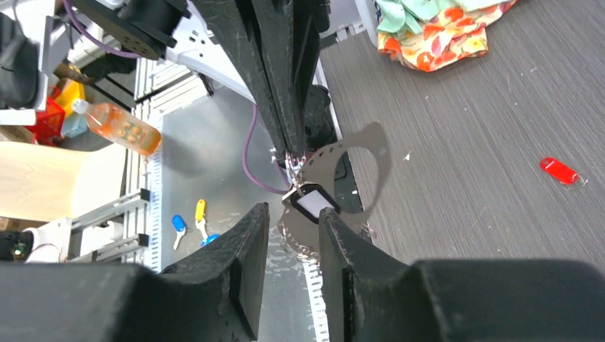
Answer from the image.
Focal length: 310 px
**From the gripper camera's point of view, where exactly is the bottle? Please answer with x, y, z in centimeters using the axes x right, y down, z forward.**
(-42.4, -11.9, 69.7)

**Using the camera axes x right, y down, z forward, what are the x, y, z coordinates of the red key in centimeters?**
(37.8, -0.3, 43.8)

